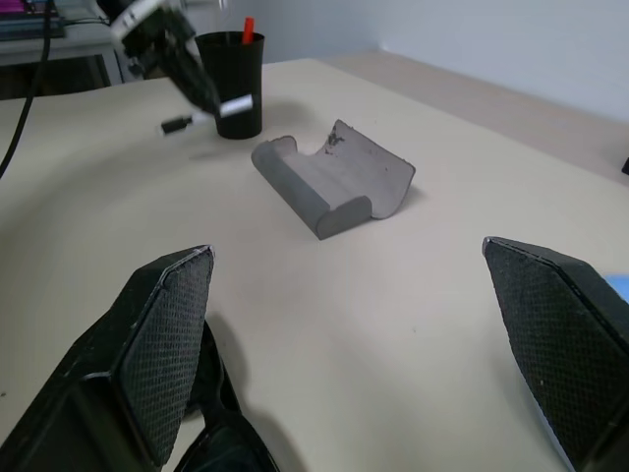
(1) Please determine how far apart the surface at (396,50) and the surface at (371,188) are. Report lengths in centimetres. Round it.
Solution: approx 58 cm
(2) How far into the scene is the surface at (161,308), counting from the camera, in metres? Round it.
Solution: 0.07 m from the camera.
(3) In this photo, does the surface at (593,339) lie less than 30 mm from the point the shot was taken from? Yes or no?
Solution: No
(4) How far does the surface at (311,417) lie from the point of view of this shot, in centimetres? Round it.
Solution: 22 cm from the camera.
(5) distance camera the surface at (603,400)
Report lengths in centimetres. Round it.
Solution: Approximately 6 cm.
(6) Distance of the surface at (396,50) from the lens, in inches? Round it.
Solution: About 33 in.
